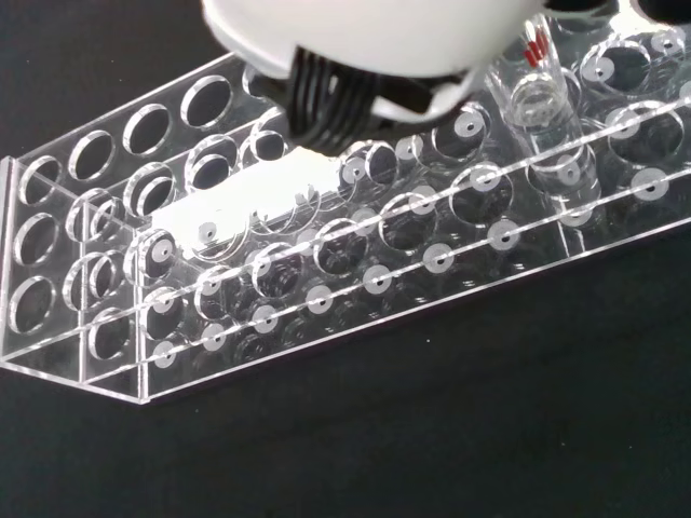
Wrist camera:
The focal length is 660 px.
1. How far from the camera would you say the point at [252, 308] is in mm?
254 mm.
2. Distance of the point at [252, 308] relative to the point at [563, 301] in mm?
114 mm.
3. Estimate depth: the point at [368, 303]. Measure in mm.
241 mm.
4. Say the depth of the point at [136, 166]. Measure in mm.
230 mm.
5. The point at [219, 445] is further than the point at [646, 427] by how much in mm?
57 mm.
